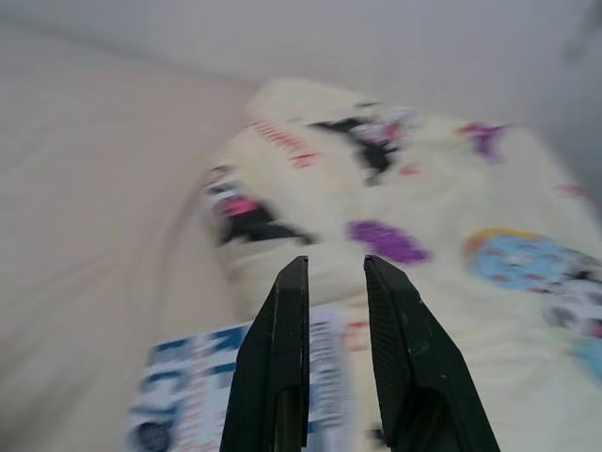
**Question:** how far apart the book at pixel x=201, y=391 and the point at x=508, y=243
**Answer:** around 45.9 centimetres

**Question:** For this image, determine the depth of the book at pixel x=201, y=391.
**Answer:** around 34.2 centimetres

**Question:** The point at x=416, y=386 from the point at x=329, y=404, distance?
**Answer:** around 26.7 centimetres

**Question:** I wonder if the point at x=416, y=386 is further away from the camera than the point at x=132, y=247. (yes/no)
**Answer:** no

